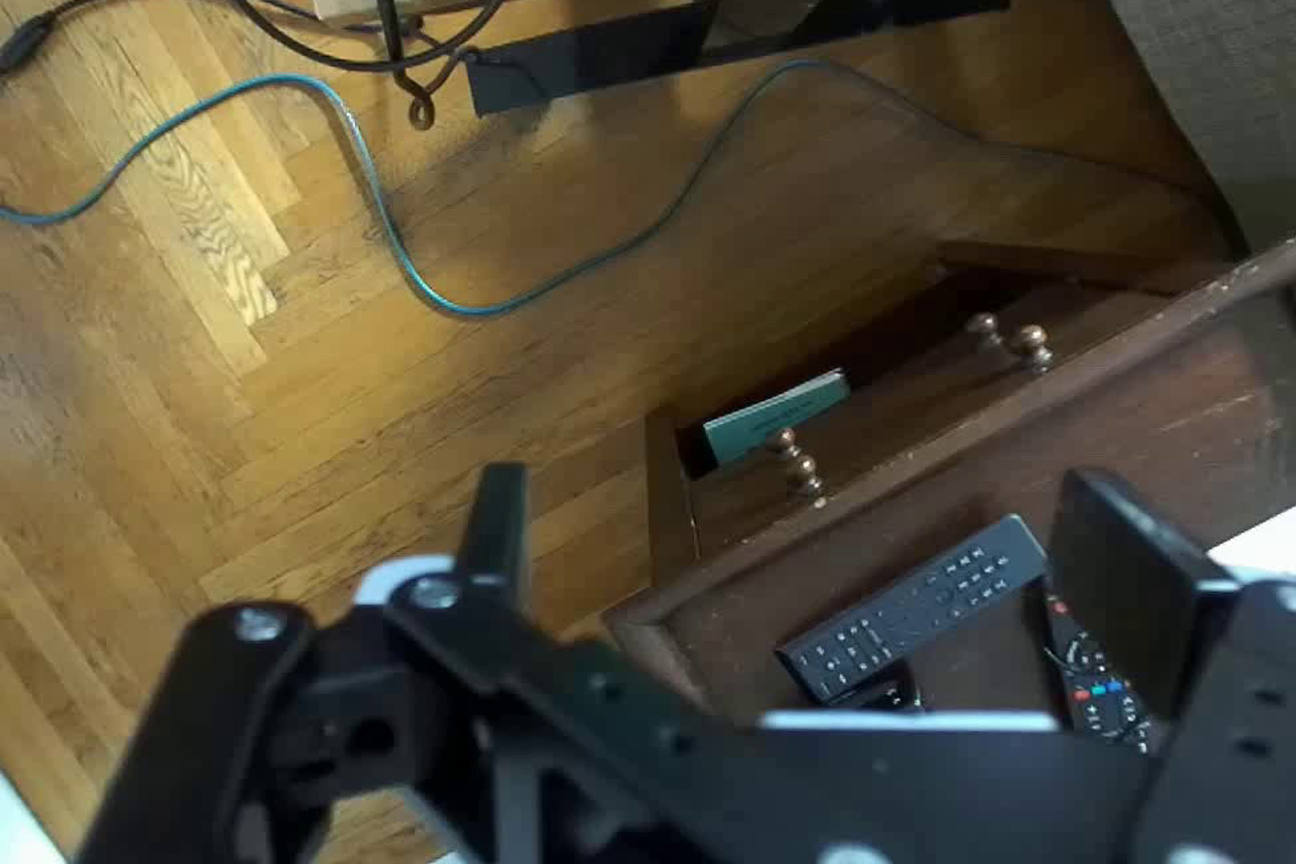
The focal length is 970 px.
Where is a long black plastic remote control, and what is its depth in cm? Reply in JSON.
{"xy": [840, 653], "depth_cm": 63.8}
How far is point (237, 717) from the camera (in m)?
0.092
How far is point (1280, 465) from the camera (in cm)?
63.2
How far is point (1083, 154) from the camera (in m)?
1.292
